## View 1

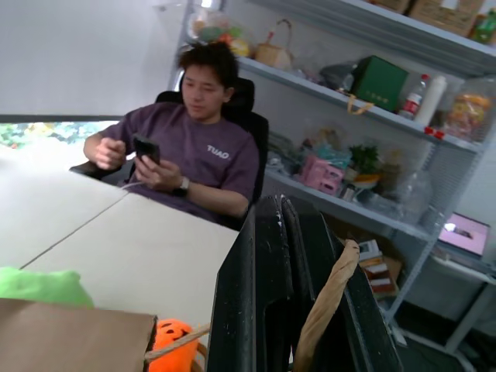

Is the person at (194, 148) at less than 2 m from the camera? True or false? True
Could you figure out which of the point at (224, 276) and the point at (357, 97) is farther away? point at (357, 97)
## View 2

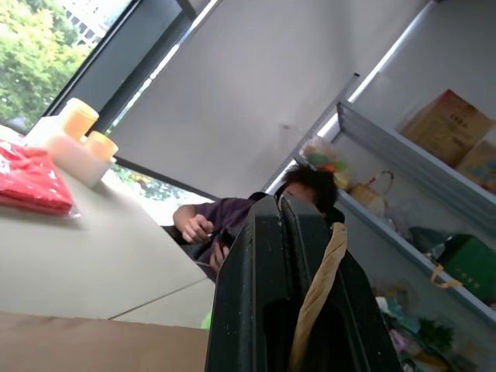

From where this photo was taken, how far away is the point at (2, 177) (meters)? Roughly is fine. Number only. 0.39
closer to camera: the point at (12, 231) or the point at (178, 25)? point at (12, 231)
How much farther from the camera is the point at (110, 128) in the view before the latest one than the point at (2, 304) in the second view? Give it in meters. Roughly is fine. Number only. 0.84
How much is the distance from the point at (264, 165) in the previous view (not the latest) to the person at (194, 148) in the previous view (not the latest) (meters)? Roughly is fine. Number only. 0.33
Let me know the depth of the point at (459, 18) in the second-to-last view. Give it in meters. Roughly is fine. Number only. 1.26
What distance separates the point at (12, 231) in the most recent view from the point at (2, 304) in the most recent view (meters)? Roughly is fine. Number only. 0.12
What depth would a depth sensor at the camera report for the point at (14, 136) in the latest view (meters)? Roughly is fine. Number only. 0.50
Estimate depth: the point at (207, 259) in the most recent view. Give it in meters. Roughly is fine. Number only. 0.98
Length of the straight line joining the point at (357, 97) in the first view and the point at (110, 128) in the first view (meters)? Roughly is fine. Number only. 1.07
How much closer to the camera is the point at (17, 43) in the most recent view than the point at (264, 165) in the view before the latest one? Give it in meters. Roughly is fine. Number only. 0.37
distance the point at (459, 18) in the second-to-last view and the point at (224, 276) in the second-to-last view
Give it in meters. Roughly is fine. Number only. 1.66
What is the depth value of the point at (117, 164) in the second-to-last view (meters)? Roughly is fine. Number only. 0.88
